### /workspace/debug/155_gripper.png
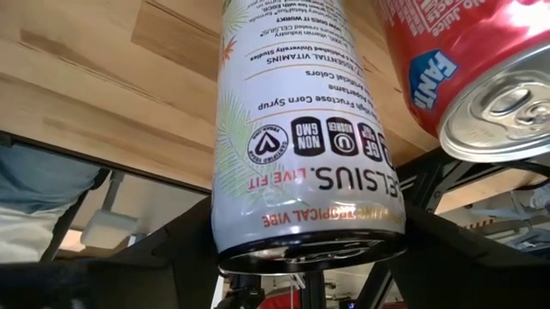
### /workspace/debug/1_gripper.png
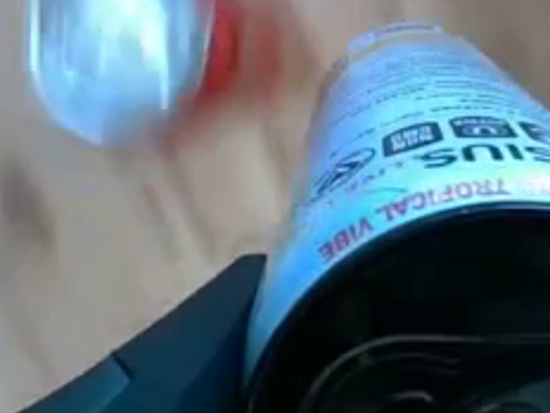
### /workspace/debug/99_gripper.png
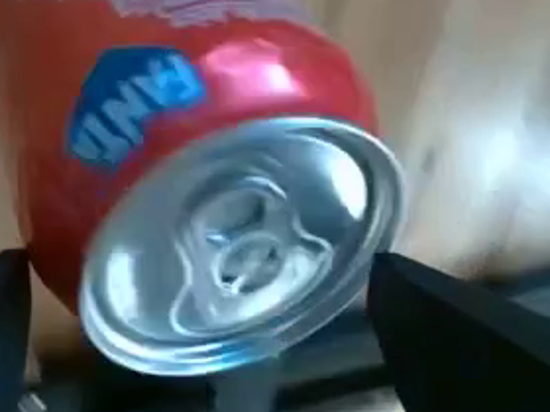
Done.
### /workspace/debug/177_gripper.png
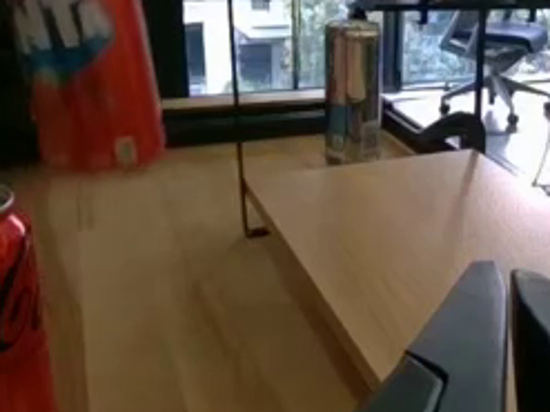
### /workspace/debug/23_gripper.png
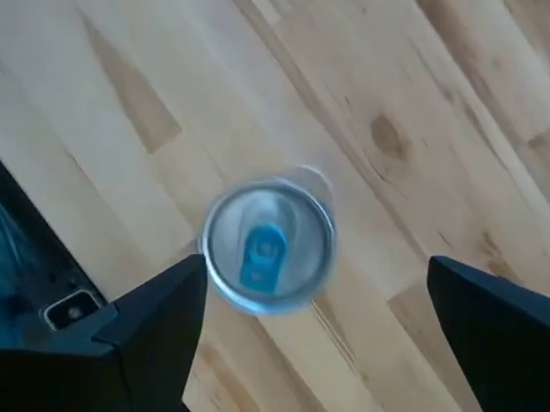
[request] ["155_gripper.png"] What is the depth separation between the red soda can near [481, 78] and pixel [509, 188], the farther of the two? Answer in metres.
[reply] Depth difference is 0.302 m.
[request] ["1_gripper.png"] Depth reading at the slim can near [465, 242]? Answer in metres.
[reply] Estimated at 0.075 m.
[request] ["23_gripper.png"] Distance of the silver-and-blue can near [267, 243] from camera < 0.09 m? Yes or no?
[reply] No
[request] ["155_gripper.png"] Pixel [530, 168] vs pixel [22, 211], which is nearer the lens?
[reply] Should be pixel [530, 168].
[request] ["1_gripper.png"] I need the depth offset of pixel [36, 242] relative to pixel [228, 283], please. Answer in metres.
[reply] Roughly 0.288 m farther from the camera.
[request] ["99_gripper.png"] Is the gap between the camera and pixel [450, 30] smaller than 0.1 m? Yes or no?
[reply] No
